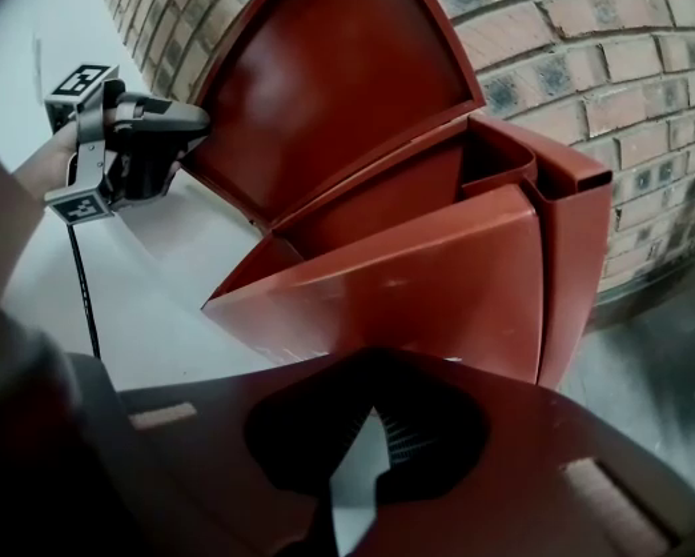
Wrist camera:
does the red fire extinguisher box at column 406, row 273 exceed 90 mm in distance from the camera no
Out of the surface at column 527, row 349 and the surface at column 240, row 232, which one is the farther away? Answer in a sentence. Of the two, the surface at column 527, row 349 and the surface at column 240, row 232, the farther is the surface at column 240, row 232.
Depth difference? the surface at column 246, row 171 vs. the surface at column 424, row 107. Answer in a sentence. The surface at column 246, row 171 is farther from the camera than the surface at column 424, row 107 by 136 mm.
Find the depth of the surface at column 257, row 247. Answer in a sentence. The range from the camera to the surface at column 257, row 247 is 309 mm.
